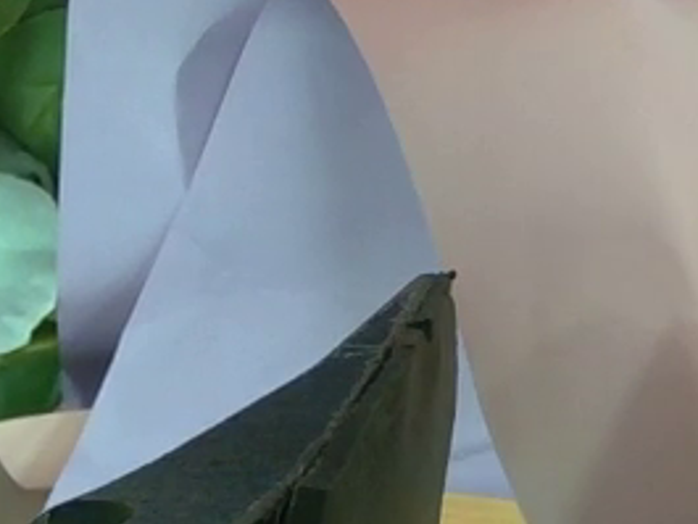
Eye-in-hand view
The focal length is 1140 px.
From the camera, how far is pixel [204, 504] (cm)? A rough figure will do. 8
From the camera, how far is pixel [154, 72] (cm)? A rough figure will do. 17
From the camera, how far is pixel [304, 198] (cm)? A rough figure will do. 18
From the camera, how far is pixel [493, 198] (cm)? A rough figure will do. 16
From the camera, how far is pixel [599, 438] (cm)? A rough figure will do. 15
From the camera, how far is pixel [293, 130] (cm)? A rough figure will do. 18
